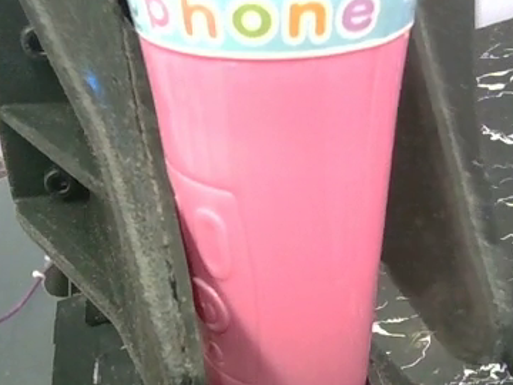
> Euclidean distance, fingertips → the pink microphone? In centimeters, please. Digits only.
10.1
